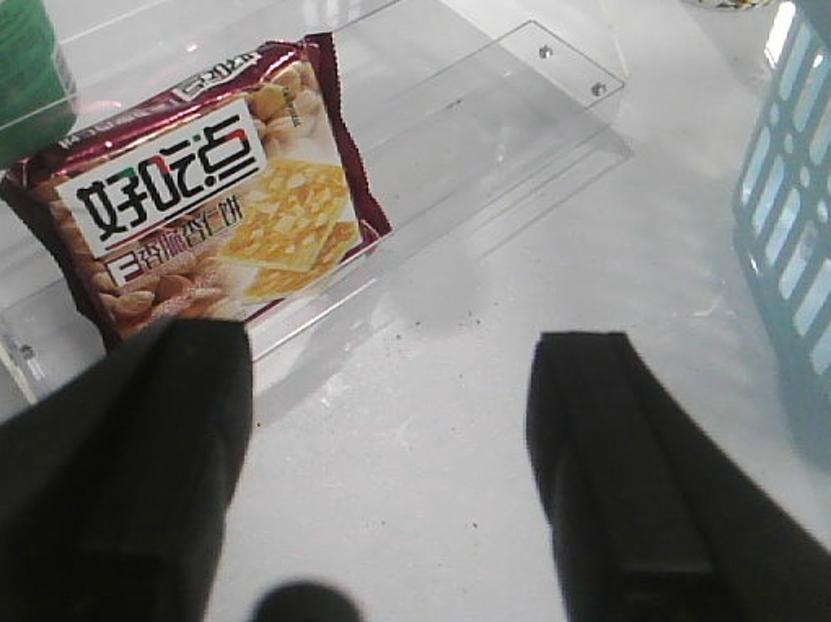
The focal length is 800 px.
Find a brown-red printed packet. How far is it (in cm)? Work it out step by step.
Location: (206, 202)
Edges: (63, 273), (349, 135)
Apparent size = sqrt((349 - 63)^2 + (273 - 135)^2) = 318 px
Actual size: about 13.3 cm
Depth = focal length * actual size / apparent size = 800 * 13.3 / 318 = 33.5 cm
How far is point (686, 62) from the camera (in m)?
0.520
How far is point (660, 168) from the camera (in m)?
0.461
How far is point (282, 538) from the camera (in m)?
0.330
